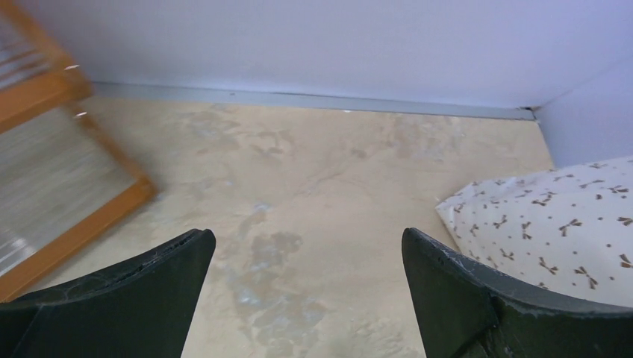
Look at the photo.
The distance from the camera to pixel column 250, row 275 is 35 cm.
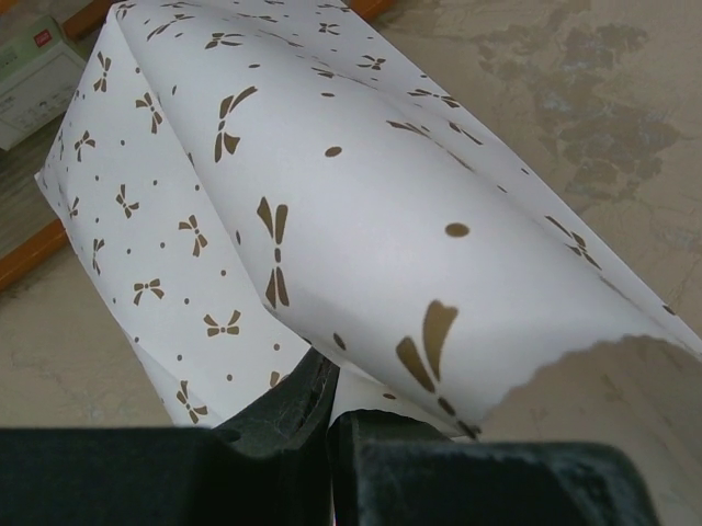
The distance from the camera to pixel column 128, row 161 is 24 cm.
